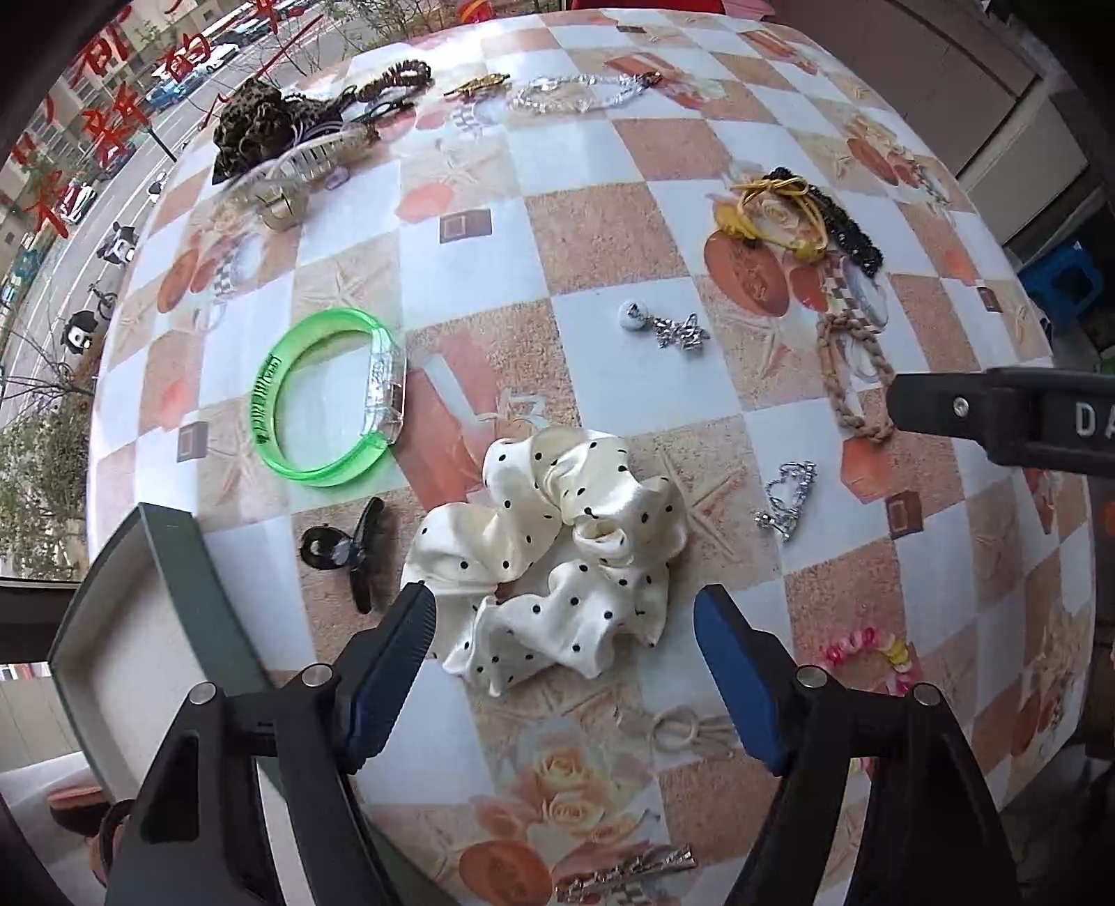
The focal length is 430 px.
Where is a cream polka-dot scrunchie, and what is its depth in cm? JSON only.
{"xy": [548, 482], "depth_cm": 13.5}
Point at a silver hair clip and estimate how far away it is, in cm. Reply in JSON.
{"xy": [784, 517], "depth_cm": 15.3}
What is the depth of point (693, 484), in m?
0.156
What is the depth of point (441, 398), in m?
0.163
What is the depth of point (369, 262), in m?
0.176
